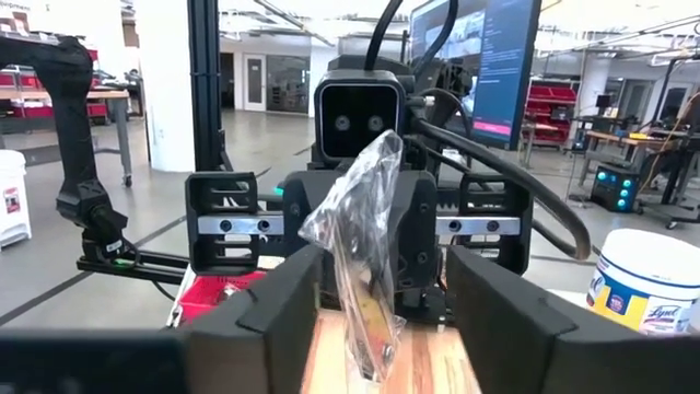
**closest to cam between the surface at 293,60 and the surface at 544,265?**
The surface at 544,265

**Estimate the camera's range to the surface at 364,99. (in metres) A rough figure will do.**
0.2 meters

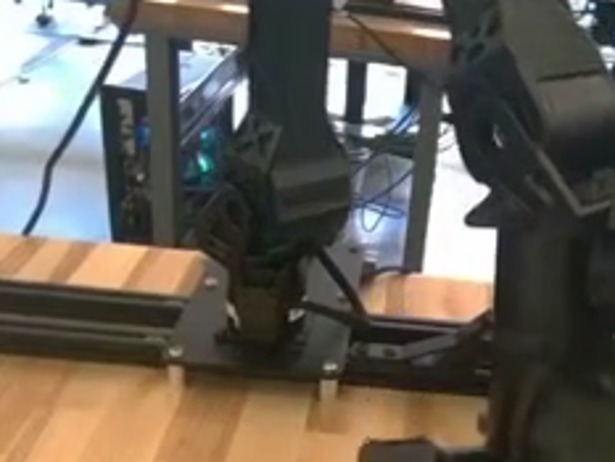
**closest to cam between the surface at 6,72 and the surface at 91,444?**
The surface at 91,444

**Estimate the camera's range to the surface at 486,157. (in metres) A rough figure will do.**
0.4 meters

